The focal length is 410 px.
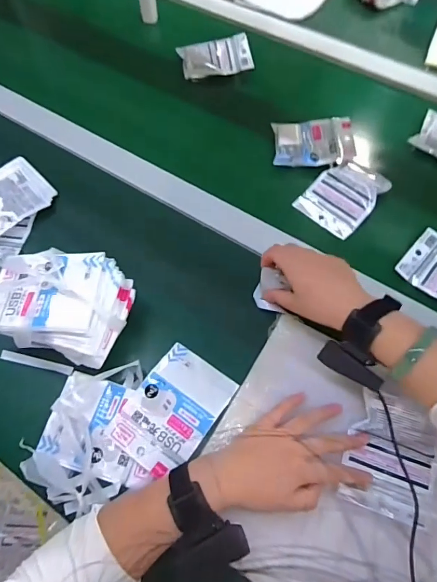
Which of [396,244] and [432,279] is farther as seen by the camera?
[396,244]

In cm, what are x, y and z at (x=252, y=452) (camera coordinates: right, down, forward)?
(3.5, 16.5, 42.1)

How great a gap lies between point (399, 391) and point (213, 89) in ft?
1.994

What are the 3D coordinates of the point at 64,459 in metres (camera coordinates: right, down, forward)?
(-0.173, 0.189, 0.461)

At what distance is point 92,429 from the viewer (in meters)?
0.475

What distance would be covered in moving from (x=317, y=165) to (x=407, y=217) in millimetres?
212

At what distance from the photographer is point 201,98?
29.26 inches

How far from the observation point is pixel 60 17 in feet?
3.319

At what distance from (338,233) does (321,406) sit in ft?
0.853

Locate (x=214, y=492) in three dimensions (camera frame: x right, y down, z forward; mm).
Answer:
(-4, 201, 411)

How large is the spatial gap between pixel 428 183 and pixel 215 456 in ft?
1.909

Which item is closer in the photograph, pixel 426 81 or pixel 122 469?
pixel 122 469

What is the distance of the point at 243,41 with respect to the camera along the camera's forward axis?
2.566 ft

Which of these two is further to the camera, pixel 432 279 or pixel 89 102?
pixel 89 102

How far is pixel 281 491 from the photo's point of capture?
413 millimetres

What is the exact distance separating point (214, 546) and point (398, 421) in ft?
0.748

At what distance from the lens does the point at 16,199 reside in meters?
0.621

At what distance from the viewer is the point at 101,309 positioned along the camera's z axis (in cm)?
47.6

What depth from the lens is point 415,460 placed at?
45.2 cm

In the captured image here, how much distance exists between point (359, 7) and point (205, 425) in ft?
2.890

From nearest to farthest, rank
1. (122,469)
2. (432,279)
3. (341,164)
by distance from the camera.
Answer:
1. (122,469)
2. (432,279)
3. (341,164)

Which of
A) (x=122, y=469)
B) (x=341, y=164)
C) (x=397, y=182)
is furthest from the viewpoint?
(x=397, y=182)

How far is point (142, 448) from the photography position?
1.543ft
